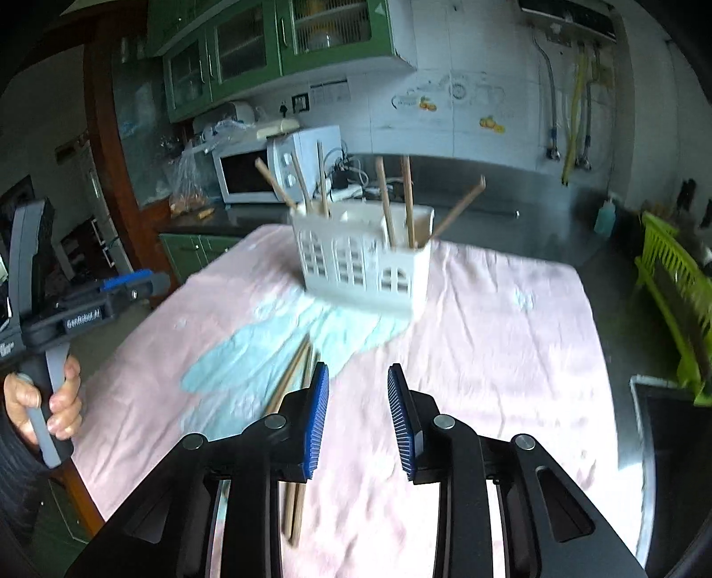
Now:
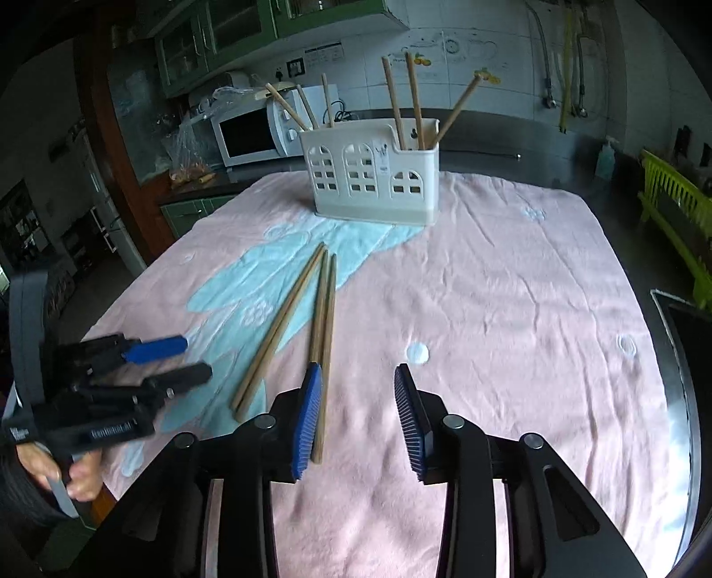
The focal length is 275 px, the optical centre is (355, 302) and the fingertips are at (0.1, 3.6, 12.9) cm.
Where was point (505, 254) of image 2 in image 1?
[483, 358]
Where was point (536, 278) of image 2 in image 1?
[509, 388]
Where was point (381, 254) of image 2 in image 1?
[363, 355]
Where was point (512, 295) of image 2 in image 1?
[482, 408]
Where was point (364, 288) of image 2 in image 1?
[343, 395]
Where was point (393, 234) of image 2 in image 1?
[377, 330]
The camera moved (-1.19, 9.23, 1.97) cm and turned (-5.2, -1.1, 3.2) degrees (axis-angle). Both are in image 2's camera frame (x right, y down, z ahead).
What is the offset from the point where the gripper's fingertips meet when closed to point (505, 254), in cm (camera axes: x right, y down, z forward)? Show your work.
Same point in image 1: (483, 358)
Lens distortion: too large to triangulate
Estimated depth: about 29.5 cm
Right of the camera: about 18.3 cm
Down from the camera: about -5.8 cm
From the fingertips = (right, down, depth) - fingertips = (18.3, -5.8, 29.5) - (0.1, 3.6, 12.9) = (18.2, -9.4, 16.6) cm
Between the fingers? no
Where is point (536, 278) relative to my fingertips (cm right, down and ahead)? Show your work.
Same point in image 1: (509, 388)
Lens distortion: too large to triangulate
Estimated depth: about 25.8 cm
Right of the camera: about 20.3 cm
Down from the camera: about -2.7 cm
From the fingertips = (right, down, depth) - fingertips = (20.3, -2.7, 25.8) - (0.1, 3.6, 12.9) = (20.2, -6.3, 12.9) cm
Between the fingers? no
